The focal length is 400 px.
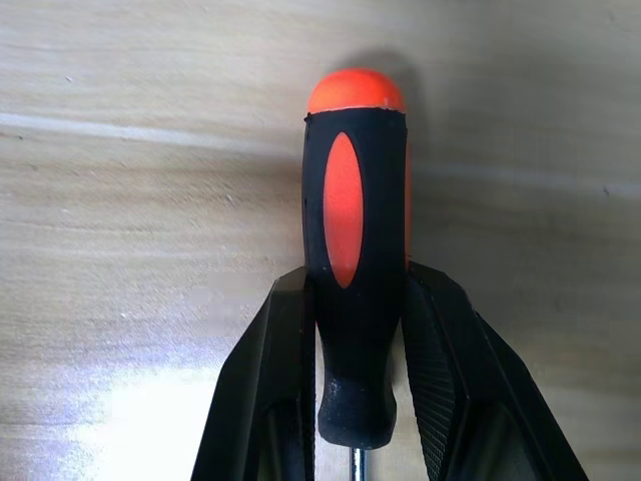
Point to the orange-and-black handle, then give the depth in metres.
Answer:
[356, 271], 0.085 metres

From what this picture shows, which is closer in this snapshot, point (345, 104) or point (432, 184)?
point (345, 104)

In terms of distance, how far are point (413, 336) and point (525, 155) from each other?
0.207 feet

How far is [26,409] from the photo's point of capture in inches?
4.25

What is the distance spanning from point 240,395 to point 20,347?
0.083m

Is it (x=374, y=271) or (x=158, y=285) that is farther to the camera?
(x=158, y=285)

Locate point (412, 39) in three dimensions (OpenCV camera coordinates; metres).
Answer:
(0.025, -0.055, 0.106)

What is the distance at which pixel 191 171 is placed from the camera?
10.7 cm

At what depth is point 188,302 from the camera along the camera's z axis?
10.8cm

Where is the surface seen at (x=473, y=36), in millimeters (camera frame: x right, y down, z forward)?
(42, -57, 107)

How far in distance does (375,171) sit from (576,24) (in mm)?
80

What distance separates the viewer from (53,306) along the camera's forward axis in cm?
10.7

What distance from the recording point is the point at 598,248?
0.113 metres

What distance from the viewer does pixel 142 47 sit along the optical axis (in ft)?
0.344

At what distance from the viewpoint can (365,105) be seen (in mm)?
83

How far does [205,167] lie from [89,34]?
4.7cm

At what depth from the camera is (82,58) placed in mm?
105
